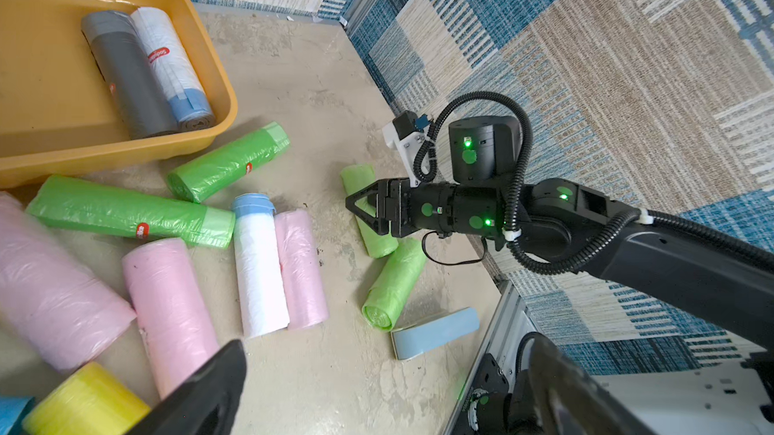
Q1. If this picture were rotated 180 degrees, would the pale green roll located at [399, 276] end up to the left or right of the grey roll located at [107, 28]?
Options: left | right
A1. left

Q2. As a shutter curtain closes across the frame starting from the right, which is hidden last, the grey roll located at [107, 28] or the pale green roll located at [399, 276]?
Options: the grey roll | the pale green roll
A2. the grey roll

